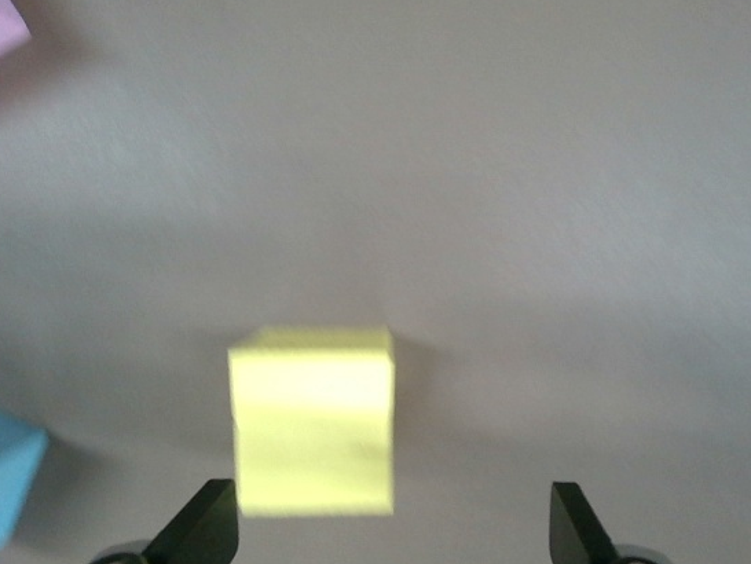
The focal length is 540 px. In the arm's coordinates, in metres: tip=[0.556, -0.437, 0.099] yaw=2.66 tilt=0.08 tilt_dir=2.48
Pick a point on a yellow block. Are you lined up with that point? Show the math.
Yellow block: pixel (314, 387)
Where the gripper would land: (391, 457)
Offset right in the picture ≈ -0.028 m
Offset up in the picture ≈ 0.030 m
Picture right, in the arm's axes = (cos(yaw), sin(yaw)) = (cos(2.66), sin(2.66)) = (-0.886, 0.463)
Picture up, in the arm's axes = (-sin(yaw), cos(yaw)) = (-0.463, -0.886)
Move = offset right × picture right + offset up × picture up = -0.028 × (-0.886, 0.463) + 0.030 × (-0.463, -0.886) = (0.011, -0.040) m
Goal = tip + move = (0.556, -0.437) + (0.011, -0.040) = (0.567, -0.477) m
Distance to move = √(0.011² + (-0.040)²) = 0.041 m
Lined up (within 0.02 m)? 0.041 ≥ 0.02, so no
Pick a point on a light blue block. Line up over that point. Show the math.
Light blue block: pixel (14, 445)
Where the gripper would land: (391, 457)
Offset right in the picture ≈ -0.169 m
Offset up in the picture ≈ -0.002 m
Picture right, in the arm's axes = (cos(yaw), sin(yaw)) = (cos(2.66), sin(2.66)) = (-0.886, 0.463)
Picture up, in the arm's axes = (-sin(yaw), cos(yaw)) = (-0.463, -0.886)
Move = offset right × picture right + offset up × picture up = -0.169 × (-0.886, 0.463) + (-0.002) × (-0.463, -0.886) = (0.151, -0.076) m
Goal = tip + move = (0.556, -0.437) + (0.151, -0.076) = (0.707, -0.513) m
Distance to move = √(0.151² + (-0.076)²) = 0.169 m
Lined up already (within 0.02 m)? 0.169 ≥ 0.02, so no
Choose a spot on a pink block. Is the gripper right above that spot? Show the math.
Pink block: pixel (4, 32)
Where the gripper would land: (391, 457)
Offset right in the picture ≈ -0.163 m
Offset up in the picture ≈ 0.180 m
Picture right, in the arm's axes = (cos(yaw), sin(yaw)) = (cos(2.66), sin(2.66)) = (-0.886, 0.463)
Picture up, in the arm's axes = (-sin(yaw), cos(yaw)) = (-0.463, -0.886)
Move = offset right × picture right + offset up × picture up = -0.163 × (-0.886, 0.463) + 0.180 × (-0.463, -0.886) = (0.061, -0.235) m
Goal = tip + move = (0.556, -0.437) + (0.061, -0.235) = (0.617, -0.672) m
Distance to move = √(0.061² + (-0.235)²) = 0.243 m
Lined up (within 0.02 m)? 0.243 ≥ 0.02, so no
